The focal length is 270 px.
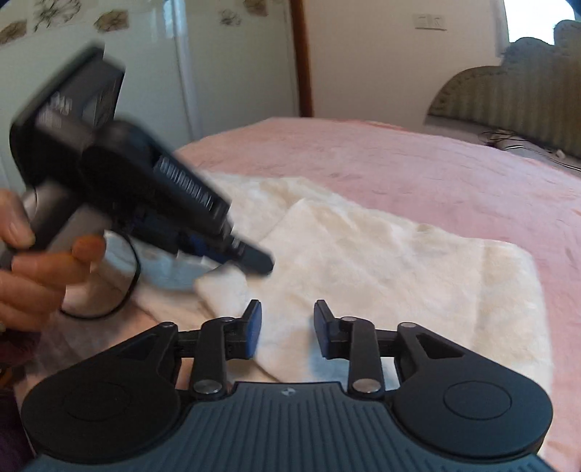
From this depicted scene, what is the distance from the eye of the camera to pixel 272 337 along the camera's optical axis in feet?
0.542

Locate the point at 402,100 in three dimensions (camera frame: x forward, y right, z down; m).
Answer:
(1.247, 0.626, -0.791)

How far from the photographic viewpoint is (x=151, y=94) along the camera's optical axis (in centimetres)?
80.2

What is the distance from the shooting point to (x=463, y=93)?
3.266 ft

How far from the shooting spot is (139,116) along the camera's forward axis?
79.8 cm

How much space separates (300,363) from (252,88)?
141.3cm

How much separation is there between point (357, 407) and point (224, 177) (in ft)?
1.197

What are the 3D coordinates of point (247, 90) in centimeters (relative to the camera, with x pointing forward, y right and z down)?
(121.2, -20.9, -78.1)

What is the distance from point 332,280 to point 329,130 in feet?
1.841

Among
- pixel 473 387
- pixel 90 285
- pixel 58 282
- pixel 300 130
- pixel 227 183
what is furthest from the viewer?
pixel 300 130

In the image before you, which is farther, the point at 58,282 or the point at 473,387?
the point at 58,282

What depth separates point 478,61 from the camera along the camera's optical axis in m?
0.869

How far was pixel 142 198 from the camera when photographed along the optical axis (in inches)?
5.26

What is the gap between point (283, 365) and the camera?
14.7 centimetres

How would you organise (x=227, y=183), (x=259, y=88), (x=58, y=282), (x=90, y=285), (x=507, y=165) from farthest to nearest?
1. (x=259, y=88)
2. (x=507, y=165)
3. (x=227, y=183)
4. (x=90, y=285)
5. (x=58, y=282)

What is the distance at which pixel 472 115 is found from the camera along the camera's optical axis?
101.8cm

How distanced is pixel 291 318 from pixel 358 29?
1.644 meters

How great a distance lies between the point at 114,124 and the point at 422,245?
0.765 ft

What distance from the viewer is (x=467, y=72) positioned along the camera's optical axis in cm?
92.4

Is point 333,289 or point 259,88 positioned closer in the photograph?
point 333,289

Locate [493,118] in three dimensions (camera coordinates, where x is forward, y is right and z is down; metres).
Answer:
(0.954, 1.012, -0.621)

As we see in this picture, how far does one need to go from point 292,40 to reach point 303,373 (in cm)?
178.5

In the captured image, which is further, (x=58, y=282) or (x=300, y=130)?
(x=300, y=130)
